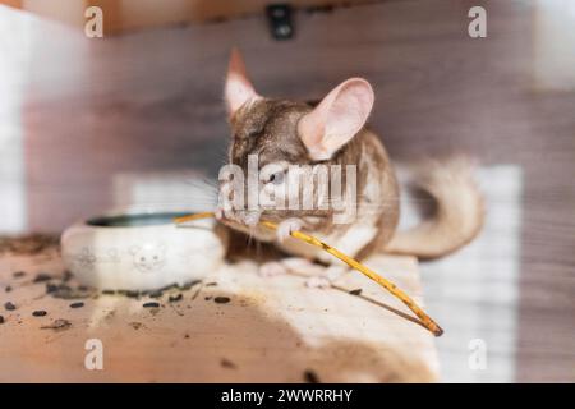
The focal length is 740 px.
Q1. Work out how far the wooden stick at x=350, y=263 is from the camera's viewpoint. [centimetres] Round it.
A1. approx. 46 cm

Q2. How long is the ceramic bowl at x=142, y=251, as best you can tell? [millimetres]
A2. approx. 109 mm

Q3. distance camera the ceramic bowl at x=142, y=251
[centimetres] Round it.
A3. approx. 49 cm

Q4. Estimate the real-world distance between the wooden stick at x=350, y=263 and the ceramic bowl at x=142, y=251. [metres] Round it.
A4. approx. 0.14 m

